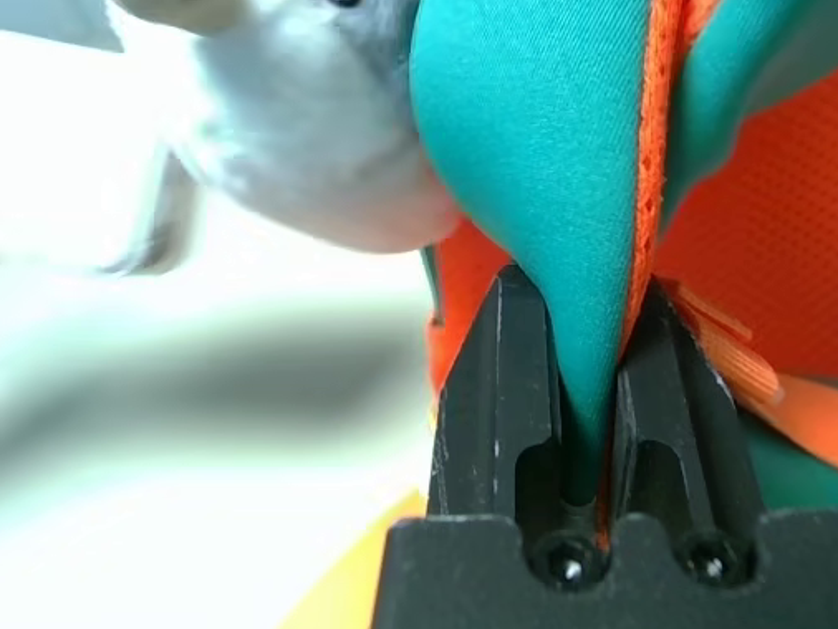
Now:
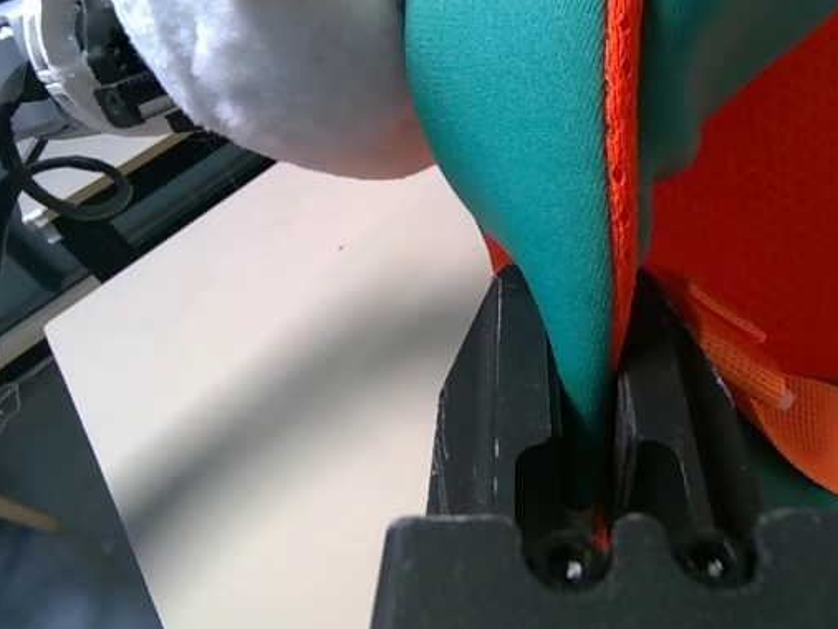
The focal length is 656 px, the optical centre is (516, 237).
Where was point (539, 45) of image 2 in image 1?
moved
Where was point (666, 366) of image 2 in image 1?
on the gripper
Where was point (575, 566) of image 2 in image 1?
on the gripper
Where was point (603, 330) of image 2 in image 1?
moved
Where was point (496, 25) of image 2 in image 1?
moved
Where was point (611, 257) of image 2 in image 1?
moved
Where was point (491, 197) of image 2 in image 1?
moved
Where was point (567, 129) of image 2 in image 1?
moved
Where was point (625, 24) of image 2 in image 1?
moved
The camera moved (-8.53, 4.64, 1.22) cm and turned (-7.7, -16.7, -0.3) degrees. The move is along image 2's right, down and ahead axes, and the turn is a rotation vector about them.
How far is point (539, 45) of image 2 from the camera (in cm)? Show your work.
In image 1: it moved, so can't triangulate
Estimated depth ≈ 8.4 cm
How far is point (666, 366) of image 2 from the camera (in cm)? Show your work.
In image 1: it moves with the camera, so can't triangulate
Estimated depth ≈ 8.7 cm
